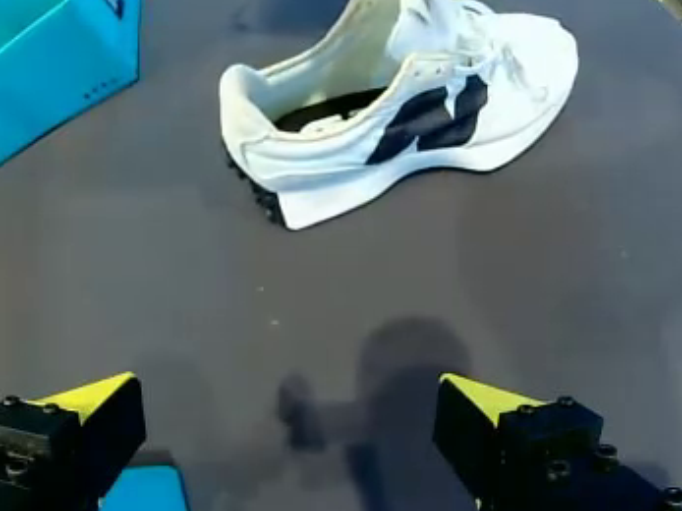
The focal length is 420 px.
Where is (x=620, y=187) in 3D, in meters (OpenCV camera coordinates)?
(0.225, -0.048, 0.275)

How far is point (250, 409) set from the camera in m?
0.272

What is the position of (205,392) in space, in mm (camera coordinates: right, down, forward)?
(-96, 102, 282)

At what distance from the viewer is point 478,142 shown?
0.913 ft

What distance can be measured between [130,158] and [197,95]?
0.094m

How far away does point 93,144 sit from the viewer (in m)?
0.391

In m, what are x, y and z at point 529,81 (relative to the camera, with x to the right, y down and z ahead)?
(0.138, -0.120, 0.257)

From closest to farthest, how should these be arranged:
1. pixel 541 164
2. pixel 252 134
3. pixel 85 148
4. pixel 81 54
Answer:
pixel 252 134
pixel 541 164
pixel 81 54
pixel 85 148

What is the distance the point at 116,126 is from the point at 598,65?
1.655ft

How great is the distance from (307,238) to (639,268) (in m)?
0.257

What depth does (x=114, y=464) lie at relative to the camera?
84 millimetres

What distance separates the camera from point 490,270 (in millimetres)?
277

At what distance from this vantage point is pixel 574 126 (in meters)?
0.298

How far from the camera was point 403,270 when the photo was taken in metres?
0.288

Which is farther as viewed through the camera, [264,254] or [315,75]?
[264,254]

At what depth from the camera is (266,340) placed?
0.942 feet

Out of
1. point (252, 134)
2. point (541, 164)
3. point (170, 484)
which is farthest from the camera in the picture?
point (541, 164)

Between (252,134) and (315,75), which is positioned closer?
(252,134)

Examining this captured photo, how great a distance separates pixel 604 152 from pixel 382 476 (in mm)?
296

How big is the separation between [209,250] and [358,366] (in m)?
0.148

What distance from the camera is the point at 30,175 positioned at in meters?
0.401

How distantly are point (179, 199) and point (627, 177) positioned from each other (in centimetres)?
38.2

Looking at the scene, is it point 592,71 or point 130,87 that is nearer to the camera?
point 592,71
